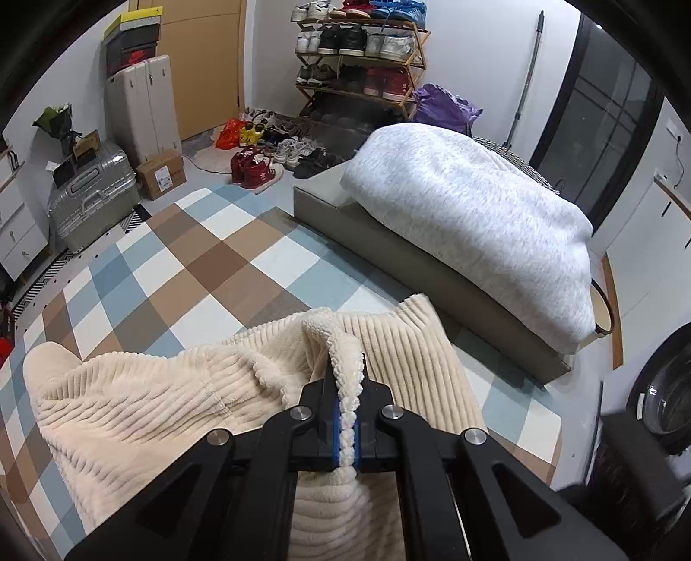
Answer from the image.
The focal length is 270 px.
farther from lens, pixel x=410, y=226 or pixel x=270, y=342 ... Pixel x=410, y=226
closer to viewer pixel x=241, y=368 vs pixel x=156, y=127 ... Pixel x=241, y=368
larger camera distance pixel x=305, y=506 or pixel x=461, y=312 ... Pixel x=461, y=312
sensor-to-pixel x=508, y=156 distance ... 75 centimetres
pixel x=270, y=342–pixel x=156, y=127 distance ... 131 centimetres
